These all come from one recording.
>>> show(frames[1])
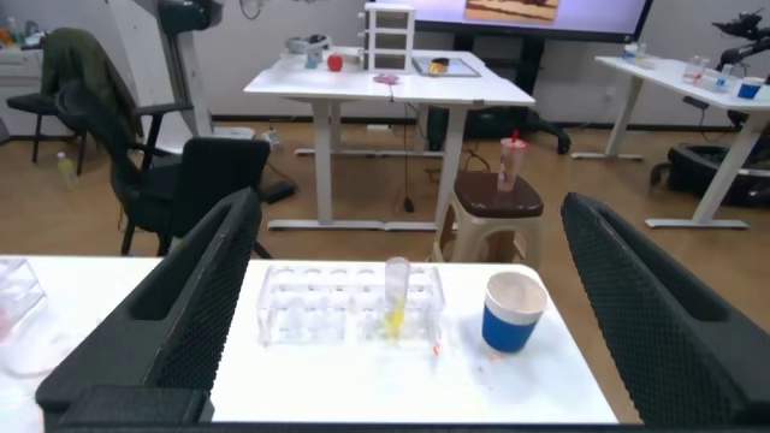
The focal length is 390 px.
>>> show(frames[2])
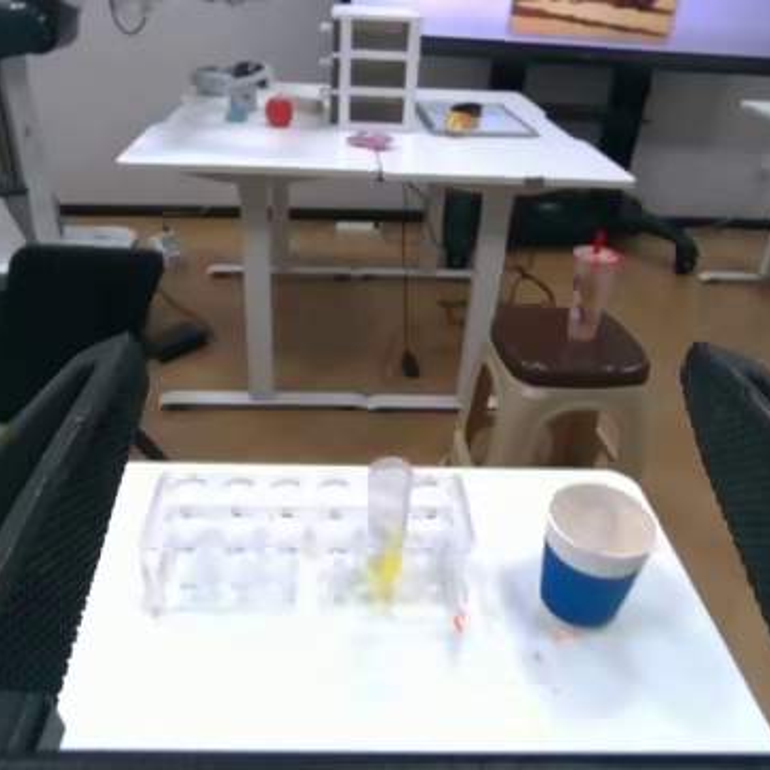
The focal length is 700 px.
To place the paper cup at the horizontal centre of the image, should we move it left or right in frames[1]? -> Left.
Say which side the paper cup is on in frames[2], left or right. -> Right.
